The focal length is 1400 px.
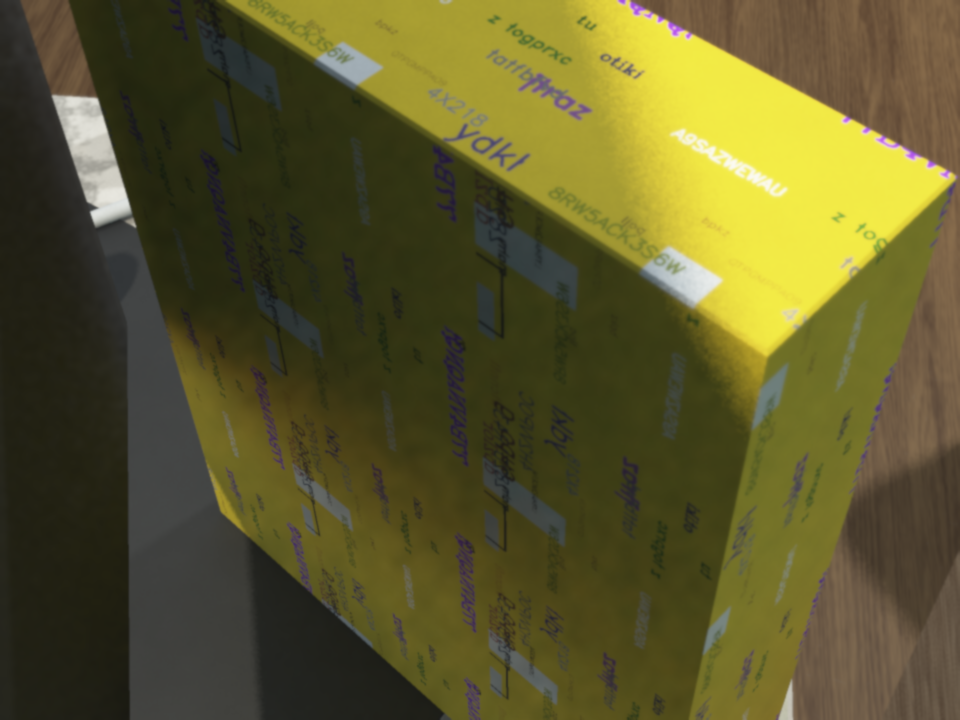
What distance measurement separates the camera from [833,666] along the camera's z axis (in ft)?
4.254

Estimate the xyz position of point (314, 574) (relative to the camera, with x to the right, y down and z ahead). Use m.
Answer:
(-0.058, 0.075, 0.492)

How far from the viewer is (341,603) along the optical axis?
0.489m

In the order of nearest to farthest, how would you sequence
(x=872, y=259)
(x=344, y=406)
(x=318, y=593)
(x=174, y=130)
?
(x=872, y=259) → (x=174, y=130) → (x=344, y=406) → (x=318, y=593)

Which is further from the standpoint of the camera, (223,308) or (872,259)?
(223,308)

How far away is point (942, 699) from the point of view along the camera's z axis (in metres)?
0.938

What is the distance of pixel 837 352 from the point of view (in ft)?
0.857

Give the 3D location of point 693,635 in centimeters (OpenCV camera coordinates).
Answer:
(4.7, 6.1, 31.0)

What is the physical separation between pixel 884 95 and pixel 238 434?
1.511m

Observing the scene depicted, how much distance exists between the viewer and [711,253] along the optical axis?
0.245 m

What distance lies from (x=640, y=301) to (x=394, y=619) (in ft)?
0.774

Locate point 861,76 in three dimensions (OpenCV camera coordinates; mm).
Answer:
(496, -368, 1824)

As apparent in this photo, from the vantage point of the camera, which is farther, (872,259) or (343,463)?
(343,463)

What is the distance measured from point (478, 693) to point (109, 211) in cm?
30.2

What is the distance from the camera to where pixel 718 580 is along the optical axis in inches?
11.33

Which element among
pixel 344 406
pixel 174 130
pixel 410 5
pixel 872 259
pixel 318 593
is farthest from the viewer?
pixel 318 593

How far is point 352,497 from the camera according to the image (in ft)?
1.368

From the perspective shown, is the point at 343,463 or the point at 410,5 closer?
the point at 410,5

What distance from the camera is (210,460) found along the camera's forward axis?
50.1 cm

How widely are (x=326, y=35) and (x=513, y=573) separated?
0.149 metres

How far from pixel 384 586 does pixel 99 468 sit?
0.110 m

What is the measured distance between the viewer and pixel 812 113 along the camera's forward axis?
26.8 cm

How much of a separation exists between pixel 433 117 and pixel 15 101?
0.120 m
